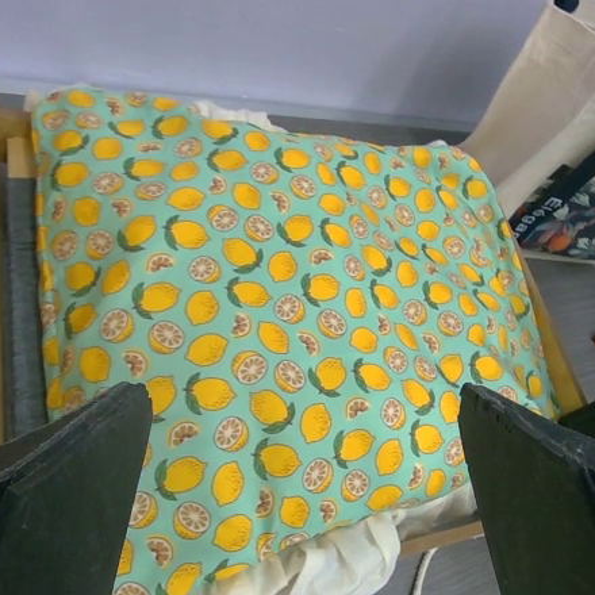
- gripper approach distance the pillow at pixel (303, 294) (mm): 165
